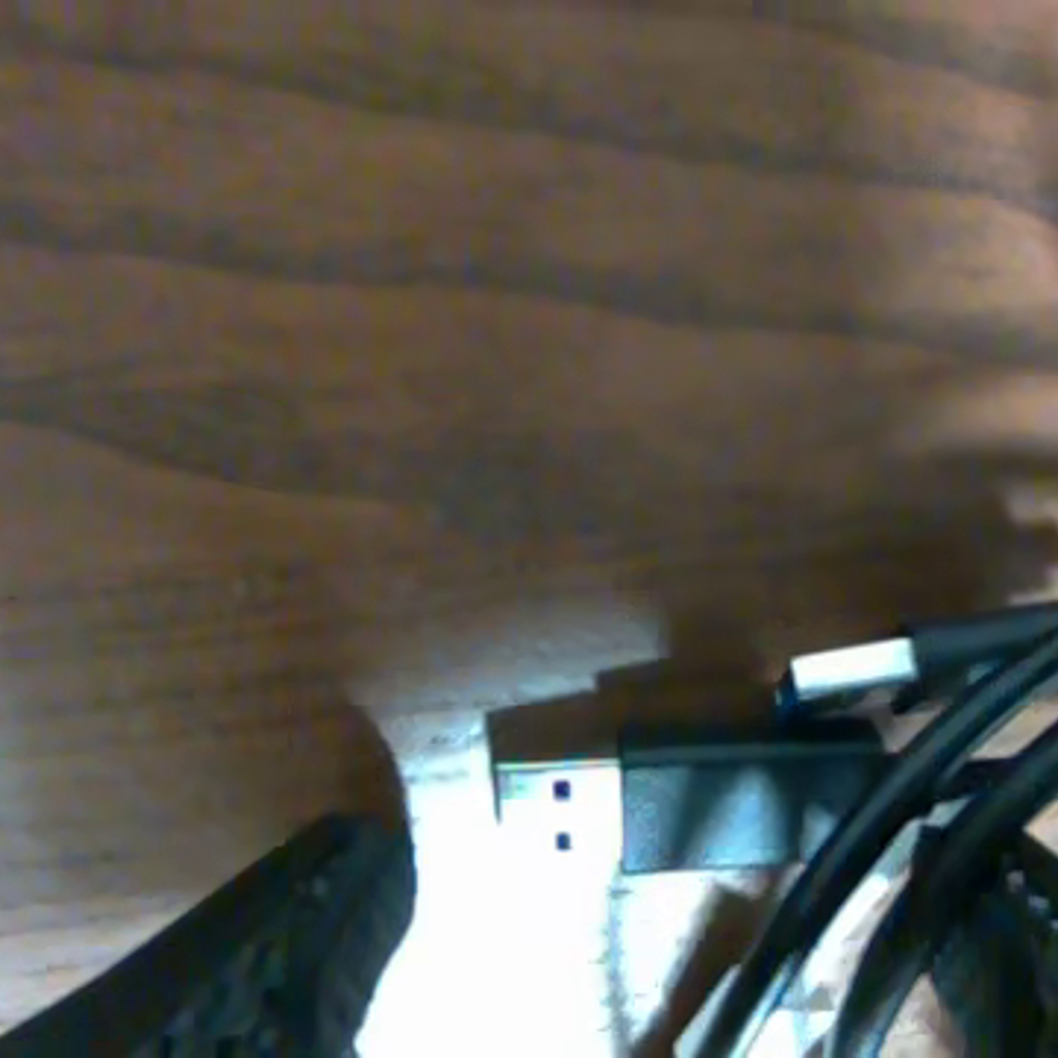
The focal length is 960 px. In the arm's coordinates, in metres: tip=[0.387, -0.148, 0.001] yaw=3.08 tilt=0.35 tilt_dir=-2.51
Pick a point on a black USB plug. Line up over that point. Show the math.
Black USB plug: at (556, 800)
Going straight down, the gripper lands at: (656, 868)
Error right in the picture ≈ -0.008 m
Error up in the picture ≈ 0.005 m
Picture right, in the arm's axes = (cos(yaw), sin(yaw)) = (cos(3.08), sin(3.08)) = (-0.998, 0.062)
Picture up, in the arm's axes = (-sin(yaw), cos(yaw)) = (-0.062, -0.998)
Move = error right × picture right + error up × picture up = -0.008 × (-0.998, 0.062) + 0.005 × (-0.062, -0.998) = (0.008, -0.005) m
New position = tip + move = (0.387, -0.148) + (0.008, -0.005) = (0.395, -0.153) m
Length of the move = √(0.008² + (-0.005)²) = 0.009 m
Lined up before the move (within 0.02 m)? 0.009 < 0.02, so yes
